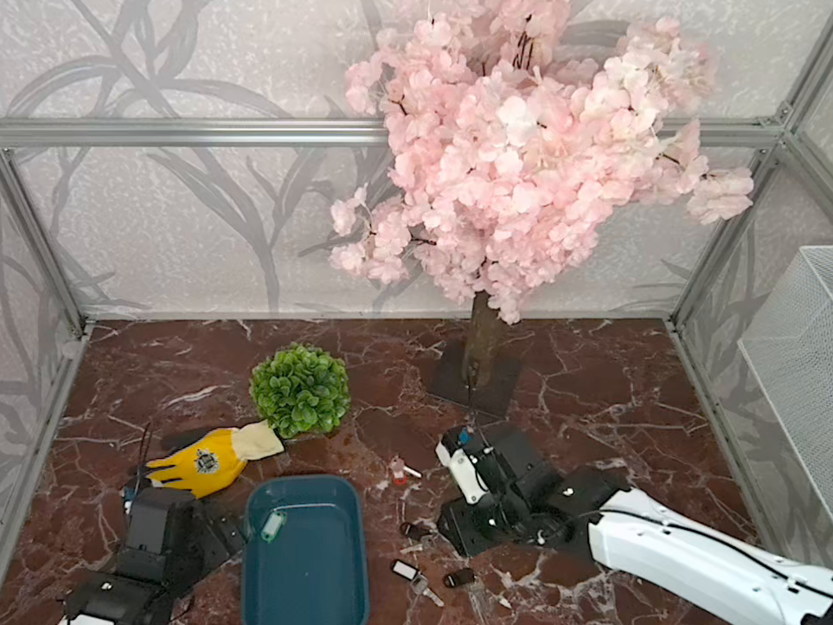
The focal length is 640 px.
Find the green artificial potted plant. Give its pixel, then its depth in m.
(301, 389), 0.955 m
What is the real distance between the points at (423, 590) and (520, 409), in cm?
36.9
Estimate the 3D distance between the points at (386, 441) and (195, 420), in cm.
32.4
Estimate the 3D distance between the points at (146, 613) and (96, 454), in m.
0.52
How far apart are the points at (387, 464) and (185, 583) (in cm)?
41.5
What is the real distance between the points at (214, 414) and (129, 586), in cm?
50.9
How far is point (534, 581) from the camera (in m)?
0.90
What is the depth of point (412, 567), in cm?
91.3
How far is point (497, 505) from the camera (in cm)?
71.2
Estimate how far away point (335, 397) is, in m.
0.96
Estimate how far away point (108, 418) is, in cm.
108.9
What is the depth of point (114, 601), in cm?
58.2
